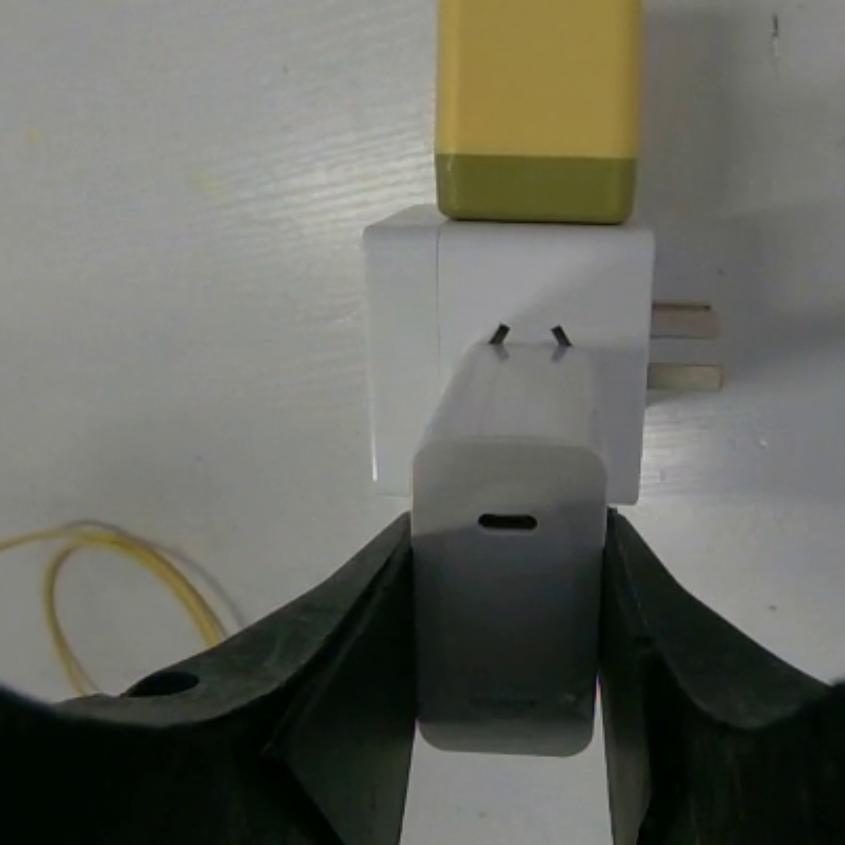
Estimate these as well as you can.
Where does the white socket block sit, left or right, with respect to the gripper?
=> left
Along the gripper's forward direction, how far do the fingertips have left to the yellow cube (cm)?
=> 6.9
Does the direction the gripper faces take it within 2.5cm of the yellow cube?
=> no
Find: distance between gripper tips and the grey plug. Use cm.
=> 2.6
Is the white socket block still farther away than 7cm along the line the tool tip is pointing?
=> no
